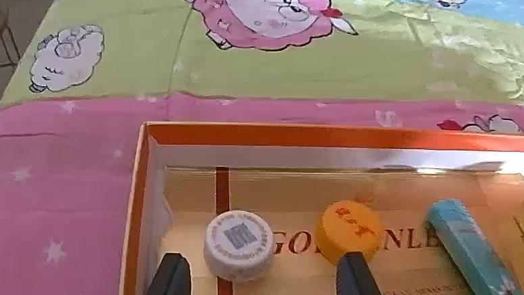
Question: Would swinging the camera right bring the orange-rimmed box at (135, 225) closer to the middle of the image?
Answer: no

Question: Rotate the picture 270 degrees clockwise. Does the white cap at (238, 245) end up below or above the orange cap at (347, 230)?
Answer: below

Question: Could the gripper sweep through the whole left half of the photo and hit the orange cap at (347, 230)?
Answer: no

